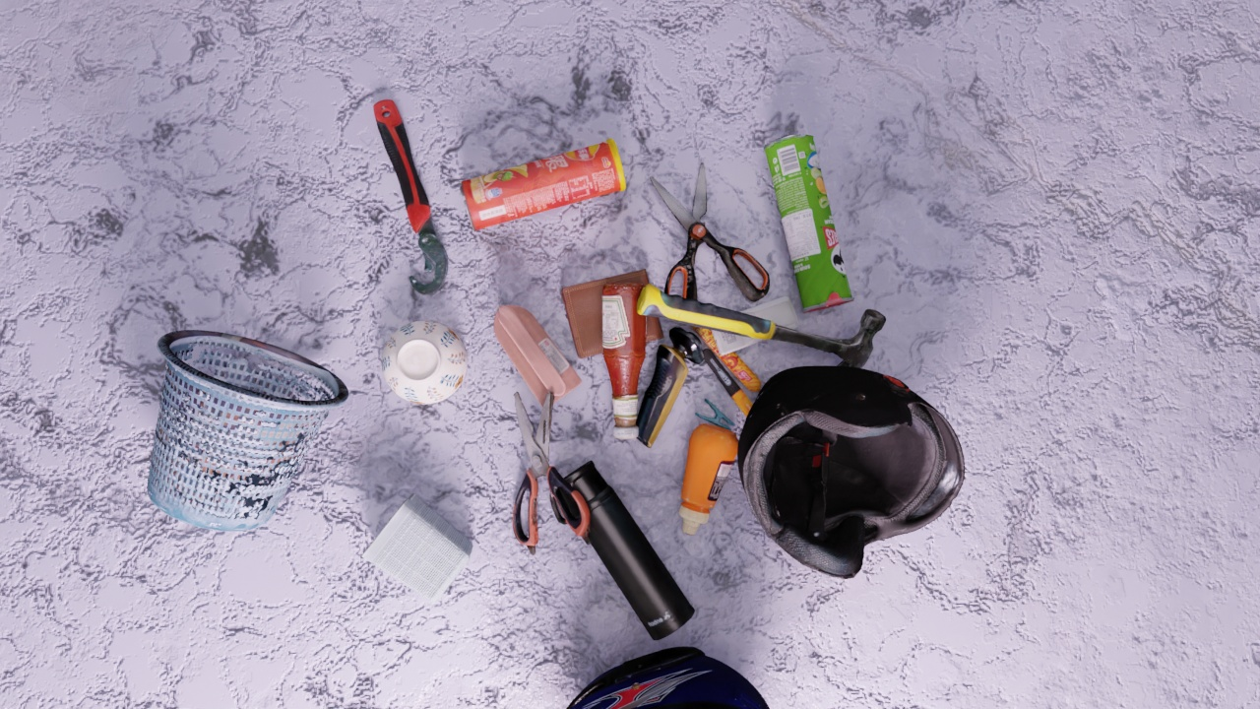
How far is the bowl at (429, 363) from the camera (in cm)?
119.5
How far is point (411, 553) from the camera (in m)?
1.12
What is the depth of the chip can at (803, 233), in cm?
122.9
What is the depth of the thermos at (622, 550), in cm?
120.2
